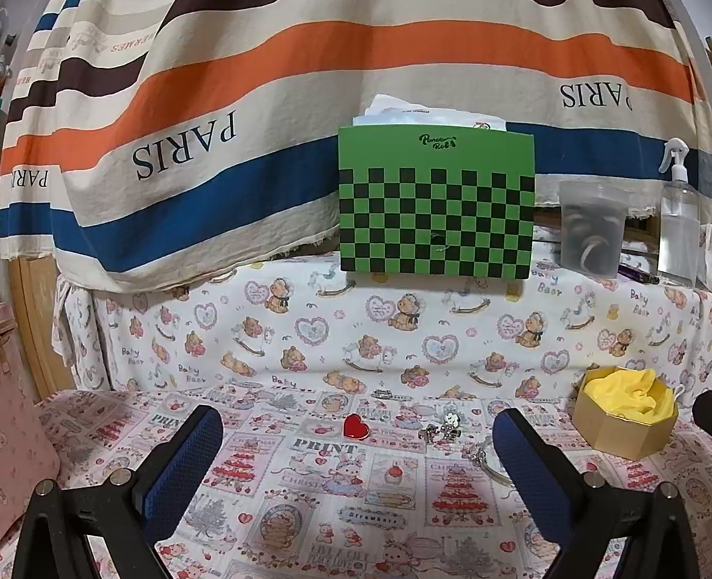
- Check whether the distance from the camera to the little red heart at 356,427 exceeds 60 centimetres. Write 1 for yes and 0 for no.
= 0
- What's the distance from my viewpoint to the spot at pixel 453,578? Give it in centimeters. Leave out the unit.
= 11.8
- Camera distance of the bench at 304,542? Give it in centimeters. Leave out the unit.
= 14.8
- From this vantage point, how far off is the spot at pixel 207,193? Give it in centimeters. Leave out the unit.
= 29.6
